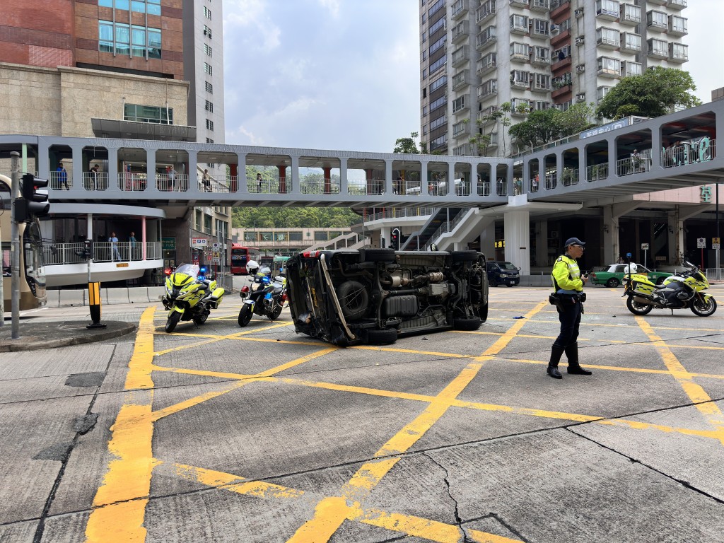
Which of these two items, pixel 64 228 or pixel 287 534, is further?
pixel 64 228

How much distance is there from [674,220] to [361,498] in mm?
47471

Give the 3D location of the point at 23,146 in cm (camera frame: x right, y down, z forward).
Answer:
(-1806, -670, 2686)

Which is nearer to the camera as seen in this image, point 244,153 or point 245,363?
point 245,363

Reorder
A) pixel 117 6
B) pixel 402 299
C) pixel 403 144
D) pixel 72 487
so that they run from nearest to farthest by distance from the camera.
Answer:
pixel 72 487 → pixel 402 299 → pixel 117 6 → pixel 403 144

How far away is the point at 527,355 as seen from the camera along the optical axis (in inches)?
297

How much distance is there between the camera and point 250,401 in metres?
5.20

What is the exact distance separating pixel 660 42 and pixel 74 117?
64175 mm

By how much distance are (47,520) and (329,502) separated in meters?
1.59

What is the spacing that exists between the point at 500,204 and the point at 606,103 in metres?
20.3

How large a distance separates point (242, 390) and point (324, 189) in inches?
1056

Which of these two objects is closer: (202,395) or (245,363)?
(202,395)

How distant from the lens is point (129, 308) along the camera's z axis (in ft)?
56.7

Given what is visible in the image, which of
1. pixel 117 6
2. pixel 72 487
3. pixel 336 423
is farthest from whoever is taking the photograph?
pixel 117 6

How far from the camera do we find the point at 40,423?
4.55 m

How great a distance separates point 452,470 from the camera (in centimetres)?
346

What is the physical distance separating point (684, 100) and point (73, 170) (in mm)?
48935

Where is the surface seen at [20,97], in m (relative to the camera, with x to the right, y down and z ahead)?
(-26.54, -13.48, 39.06)

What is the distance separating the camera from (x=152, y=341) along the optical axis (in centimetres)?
923

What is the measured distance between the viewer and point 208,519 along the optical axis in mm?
2844

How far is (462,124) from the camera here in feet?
223

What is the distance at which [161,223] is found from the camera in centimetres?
3288

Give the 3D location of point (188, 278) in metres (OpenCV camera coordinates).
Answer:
(-3.48, 0.13, 10.10)
